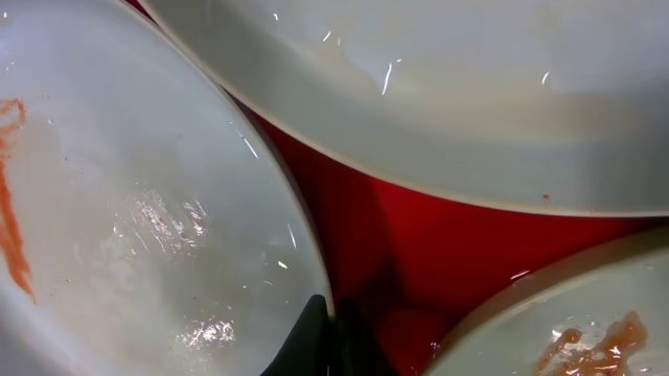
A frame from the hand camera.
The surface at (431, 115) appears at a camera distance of 2.9in.
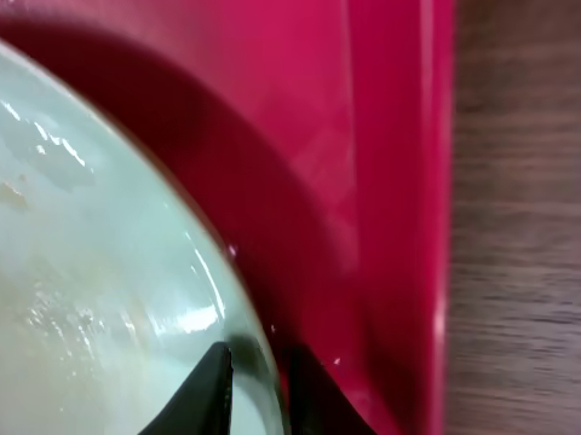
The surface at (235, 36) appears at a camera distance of 2.9in.
